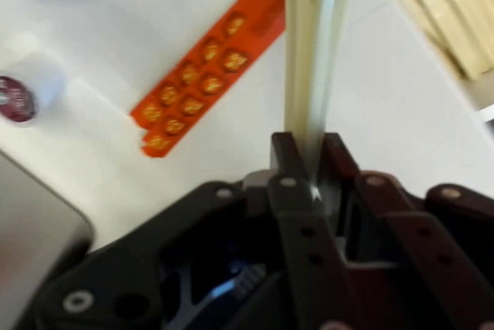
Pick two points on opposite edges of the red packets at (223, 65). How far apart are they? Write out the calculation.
Real size ≈ 4.1 cm
Edges: (198, 41), (238, 79)
Size in pixels = sqrt((238 - 198)^2 + (79 - 41)^2) = 55 px
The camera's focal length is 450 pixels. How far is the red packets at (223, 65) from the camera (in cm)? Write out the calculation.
Distance from the camera = focal length * real size / size in pixels = 450 * 4.1 / 55 = 33.5 cm
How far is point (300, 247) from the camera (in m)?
0.093
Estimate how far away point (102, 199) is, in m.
0.446
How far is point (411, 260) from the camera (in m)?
0.089
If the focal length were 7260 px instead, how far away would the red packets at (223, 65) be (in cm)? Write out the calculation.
Distance from the camera = focal length * real size / size in pixels = 7260 * 4.1 / 55 = 541.2 cm
